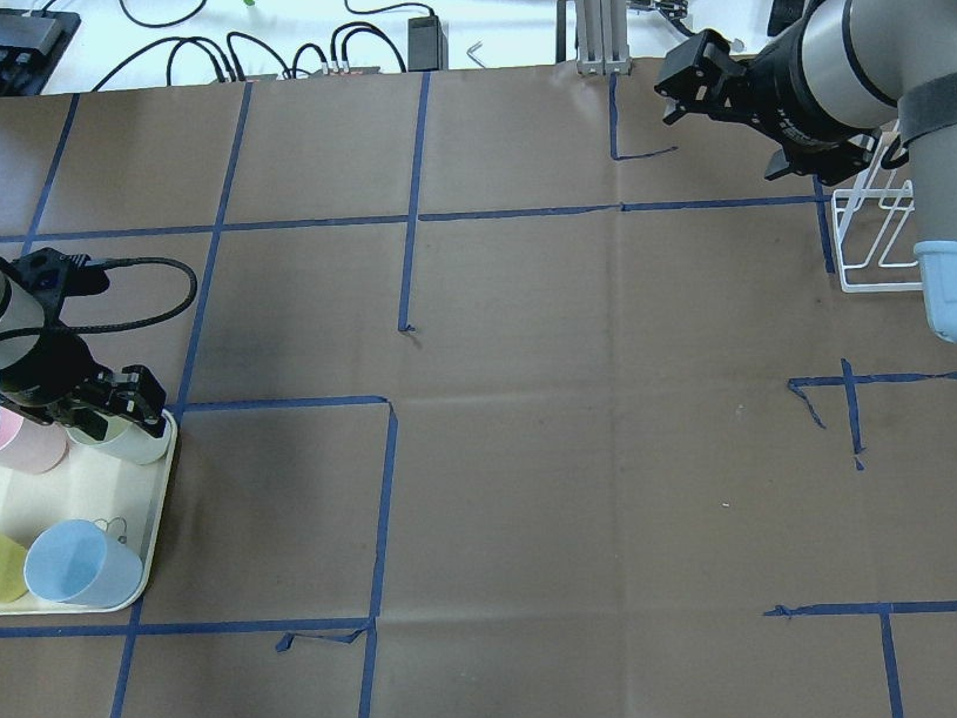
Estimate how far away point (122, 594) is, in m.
0.80
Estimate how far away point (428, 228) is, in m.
0.99
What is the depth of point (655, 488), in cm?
83.5
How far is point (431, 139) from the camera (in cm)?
104.4
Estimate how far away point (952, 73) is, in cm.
34.9
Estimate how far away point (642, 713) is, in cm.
74.7
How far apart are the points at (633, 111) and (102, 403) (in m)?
0.69
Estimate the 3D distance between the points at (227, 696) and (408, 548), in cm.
21.1
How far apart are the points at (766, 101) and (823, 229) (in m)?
0.49
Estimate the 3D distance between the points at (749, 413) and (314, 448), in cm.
46.4
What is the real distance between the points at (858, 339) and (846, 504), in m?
0.19
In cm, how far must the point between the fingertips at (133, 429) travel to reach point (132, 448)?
2.9
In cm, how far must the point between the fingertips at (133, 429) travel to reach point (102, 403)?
8.8
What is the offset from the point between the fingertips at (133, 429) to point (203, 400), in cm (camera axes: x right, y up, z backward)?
2.9, 3.0, -8.6
